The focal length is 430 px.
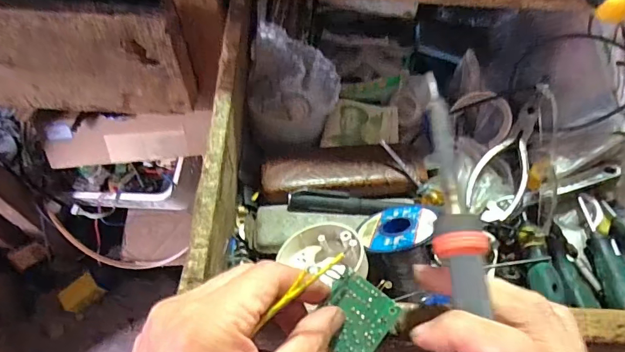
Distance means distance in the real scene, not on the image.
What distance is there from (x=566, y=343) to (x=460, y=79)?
0.955 feet

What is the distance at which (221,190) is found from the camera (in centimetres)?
32.2

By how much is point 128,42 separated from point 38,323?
80.0 cm

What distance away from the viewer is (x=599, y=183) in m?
0.405

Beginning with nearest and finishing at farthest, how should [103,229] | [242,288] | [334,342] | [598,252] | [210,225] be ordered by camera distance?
[242,288] < [334,342] < [210,225] < [598,252] < [103,229]

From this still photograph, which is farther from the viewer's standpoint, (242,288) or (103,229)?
(103,229)

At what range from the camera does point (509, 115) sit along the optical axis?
1.335 ft

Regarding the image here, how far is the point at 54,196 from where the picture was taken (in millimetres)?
844

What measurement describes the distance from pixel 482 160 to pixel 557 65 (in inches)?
4.89

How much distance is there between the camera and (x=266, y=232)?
35.4cm

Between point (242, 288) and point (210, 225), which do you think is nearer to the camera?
point (242, 288)

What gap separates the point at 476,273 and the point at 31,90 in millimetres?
468

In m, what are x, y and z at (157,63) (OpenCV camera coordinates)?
(-0.148, -0.107, 0.412)

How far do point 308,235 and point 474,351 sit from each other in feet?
0.573

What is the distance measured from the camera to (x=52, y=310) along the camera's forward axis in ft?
3.078

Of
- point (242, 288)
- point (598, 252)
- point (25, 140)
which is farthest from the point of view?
point (25, 140)

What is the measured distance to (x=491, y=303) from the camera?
0.208m

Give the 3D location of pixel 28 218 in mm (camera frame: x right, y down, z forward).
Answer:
(-554, 83, 842)

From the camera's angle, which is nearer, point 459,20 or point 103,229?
point 459,20

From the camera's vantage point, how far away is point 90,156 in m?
0.738

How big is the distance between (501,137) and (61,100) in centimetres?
45.6

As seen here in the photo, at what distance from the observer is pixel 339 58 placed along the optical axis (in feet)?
1.401

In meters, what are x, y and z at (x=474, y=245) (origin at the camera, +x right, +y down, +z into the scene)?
(0.081, 0.035, 0.216)
